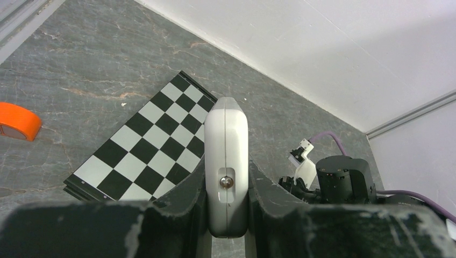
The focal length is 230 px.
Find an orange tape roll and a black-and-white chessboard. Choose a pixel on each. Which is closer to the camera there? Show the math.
Orange tape roll: at (19, 122), depth ≈ 31.1 cm
Black-and-white chessboard: at (148, 158), depth ≈ 38.1 cm
Comparison: 31.1 < 38.1
Answer: orange tape roll
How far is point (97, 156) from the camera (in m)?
0.341
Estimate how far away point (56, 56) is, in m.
0.417
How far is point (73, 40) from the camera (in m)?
0.450
